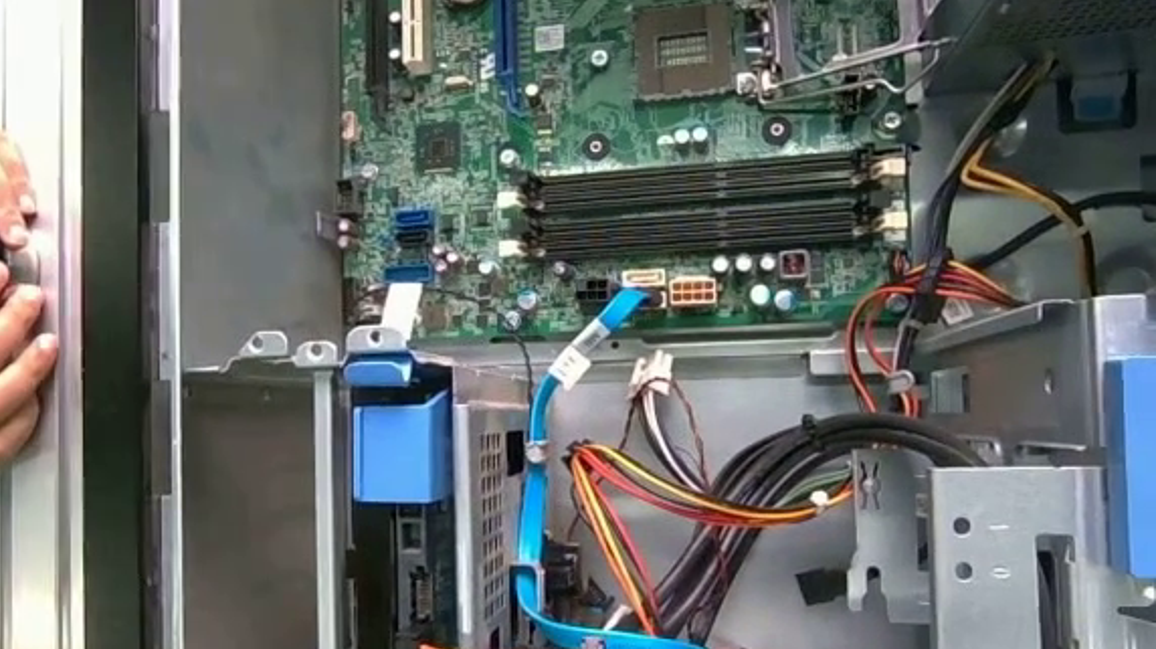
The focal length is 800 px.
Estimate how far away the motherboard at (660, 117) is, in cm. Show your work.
Physical size ≈ 24.3 cm
Endpoints: (342, 117), (908, 117)
Size in pixels = 908 - 342 = 566 px
Depth = focal length · physical size / size in pixels = 800 · 24.3 / 566 = 34.3 cm
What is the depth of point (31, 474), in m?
0.435
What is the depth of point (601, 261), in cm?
34.4
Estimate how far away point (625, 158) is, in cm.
34.4
